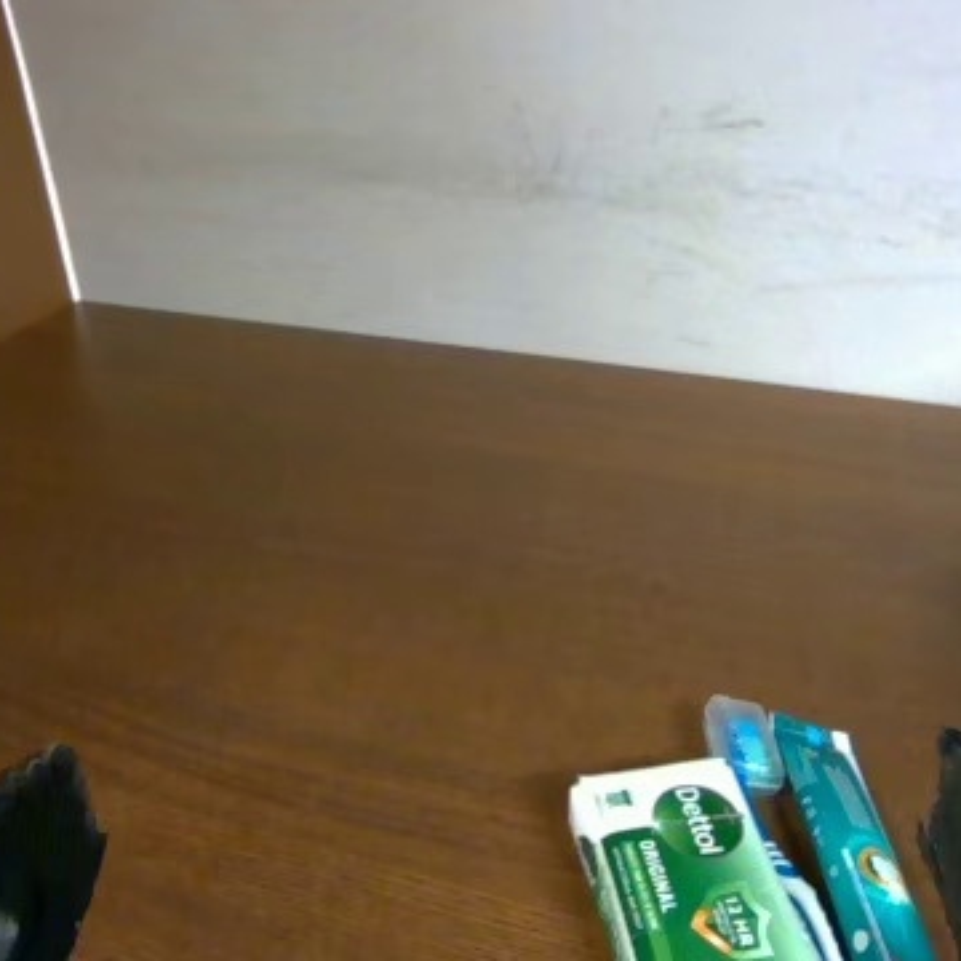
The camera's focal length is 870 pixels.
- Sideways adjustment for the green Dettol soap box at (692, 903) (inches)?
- It's 1.9 inches right.
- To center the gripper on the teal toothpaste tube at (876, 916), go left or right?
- I'm going with right.
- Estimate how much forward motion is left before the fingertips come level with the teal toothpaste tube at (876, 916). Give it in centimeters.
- Approximately 9.8 centimeters.
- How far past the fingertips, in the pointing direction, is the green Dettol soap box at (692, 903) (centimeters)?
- Roughly 9.4 centimeters ahead of the tips.
